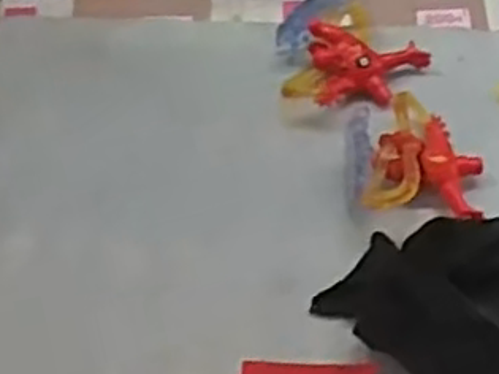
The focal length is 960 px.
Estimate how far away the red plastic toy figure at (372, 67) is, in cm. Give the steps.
Opposite edges: (310, 32), (430, 60)
Real size ≈ 4.9 cm
Size in pixels = sqrt((430 - 310)^2 + (60 - 32)^2) = 123 px
Distance from the camera = focal length * real size / size in pixels = 960 * 4.9 / 123 = 38.2 cm
